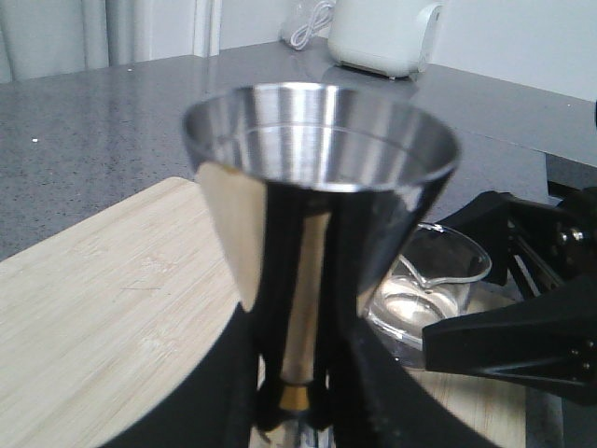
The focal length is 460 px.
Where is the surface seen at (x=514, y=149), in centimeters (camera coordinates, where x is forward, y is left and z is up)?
(67.7, -31.5, 8.1)

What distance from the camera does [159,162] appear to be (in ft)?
1.457

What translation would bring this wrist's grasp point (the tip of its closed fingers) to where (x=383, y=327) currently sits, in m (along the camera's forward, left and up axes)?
(0.116, -0.043, -0.028)

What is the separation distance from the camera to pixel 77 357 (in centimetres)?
21.0

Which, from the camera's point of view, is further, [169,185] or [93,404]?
[169,185]

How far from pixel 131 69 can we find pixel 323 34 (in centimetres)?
63.3

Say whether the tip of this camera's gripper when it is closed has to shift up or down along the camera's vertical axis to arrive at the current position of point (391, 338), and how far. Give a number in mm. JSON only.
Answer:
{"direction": "down", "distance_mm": 33}

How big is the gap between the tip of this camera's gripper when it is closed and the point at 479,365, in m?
0.118

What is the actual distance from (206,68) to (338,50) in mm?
318

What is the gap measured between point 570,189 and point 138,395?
68.3 cm

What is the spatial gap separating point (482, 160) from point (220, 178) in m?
0.605

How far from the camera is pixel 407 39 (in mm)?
912

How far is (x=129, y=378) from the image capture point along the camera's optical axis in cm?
20.5

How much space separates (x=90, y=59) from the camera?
0.678 meters

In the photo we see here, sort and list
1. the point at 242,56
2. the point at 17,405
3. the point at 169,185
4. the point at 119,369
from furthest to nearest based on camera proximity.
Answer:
the point at 242,56 → the point at 169,185 → the point at 119,369 → the point at 17,405

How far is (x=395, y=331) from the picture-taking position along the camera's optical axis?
229mm

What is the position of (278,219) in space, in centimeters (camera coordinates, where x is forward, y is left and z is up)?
(6.3, 0.3, -0.2)

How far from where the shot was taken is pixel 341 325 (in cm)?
8.0

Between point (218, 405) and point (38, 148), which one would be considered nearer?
point (218, 405)

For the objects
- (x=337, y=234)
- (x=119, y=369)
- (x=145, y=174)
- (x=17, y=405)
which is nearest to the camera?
(x=337, y=234)

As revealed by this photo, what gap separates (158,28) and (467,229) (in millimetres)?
688

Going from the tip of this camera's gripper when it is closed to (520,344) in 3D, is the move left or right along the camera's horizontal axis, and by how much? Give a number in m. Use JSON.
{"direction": "right", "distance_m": 0.091}

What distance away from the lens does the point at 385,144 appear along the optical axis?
0.107 metres

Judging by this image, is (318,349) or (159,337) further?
(159,337)

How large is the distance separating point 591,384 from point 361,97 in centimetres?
16.4

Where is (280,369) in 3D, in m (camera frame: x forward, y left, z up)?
(0.083, 0.003, -0.030)

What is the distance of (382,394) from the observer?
0.069 m
